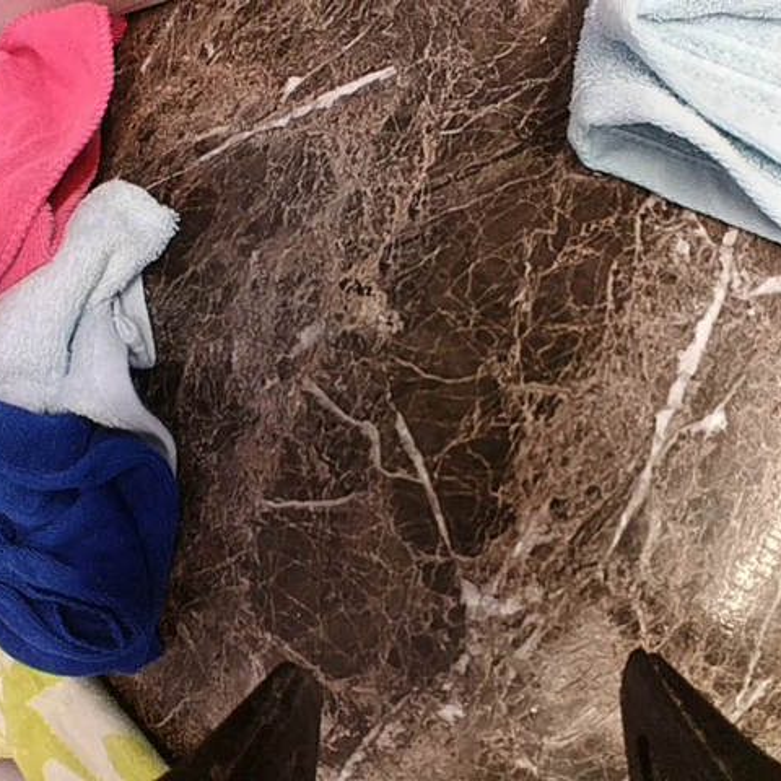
In the image from the wrist camera, what shift lines the gripper up on the pink towel at (28, 109)? Use cm. No need to be exact. Tell me briefly.
Answer: Slide 17 centimetres left and 13 centimetres up.
Distance from the end of the fingers to the royal blue towel at (65, 503), please. Use cm. No need to be exact. Tell me briefly.
Answer: The royal blue towel at (65, 503) is 17 centimetres away.
How far is the yellow-green cloth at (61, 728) from the end of the gripper fingers? Use cm. No need to be exact. Tell me briefly.
Answer: Roughly 24 centimetres.
Would moving the gripper 30 centimetres in its pointing direction leave it still before the pink towel at (28, 109)?
Answer: No
